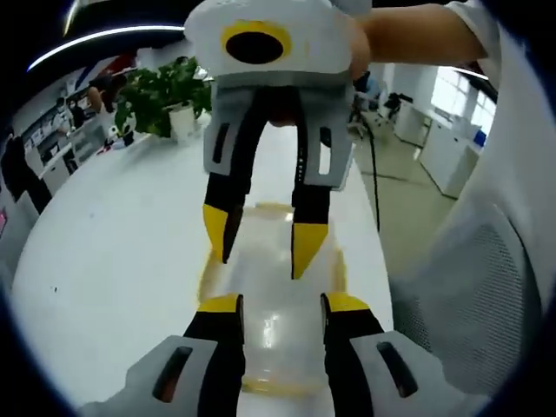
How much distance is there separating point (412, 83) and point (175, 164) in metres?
4.604

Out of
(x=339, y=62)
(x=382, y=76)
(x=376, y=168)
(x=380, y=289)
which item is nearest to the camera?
(x=339, y=62)

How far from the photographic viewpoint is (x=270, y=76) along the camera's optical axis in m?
0.085

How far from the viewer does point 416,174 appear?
78.18 inches

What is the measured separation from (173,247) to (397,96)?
4.167 meters

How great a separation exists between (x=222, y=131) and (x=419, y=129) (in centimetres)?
370.5

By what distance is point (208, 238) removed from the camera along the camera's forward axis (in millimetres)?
255

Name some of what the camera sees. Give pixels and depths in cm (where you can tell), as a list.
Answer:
- potted green plant [161,100]: 35.2 cm
- grey mesh chair [486,295]
- white round table [113,243]

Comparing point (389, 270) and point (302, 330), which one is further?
point (389, 270)

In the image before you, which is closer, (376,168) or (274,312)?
(274,312)

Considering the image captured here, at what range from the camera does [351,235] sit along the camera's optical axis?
26.9 centimetres

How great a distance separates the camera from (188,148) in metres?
0.462

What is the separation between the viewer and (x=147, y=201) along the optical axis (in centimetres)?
30.5

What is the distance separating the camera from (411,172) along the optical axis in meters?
2.002

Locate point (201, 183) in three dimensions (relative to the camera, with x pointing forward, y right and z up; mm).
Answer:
(347, -164, 52)

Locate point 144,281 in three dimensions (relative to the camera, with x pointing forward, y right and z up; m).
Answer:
(0.193, -0.197, -0.102)

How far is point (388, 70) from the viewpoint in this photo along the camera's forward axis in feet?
9.227

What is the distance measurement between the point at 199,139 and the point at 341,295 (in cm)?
57.2
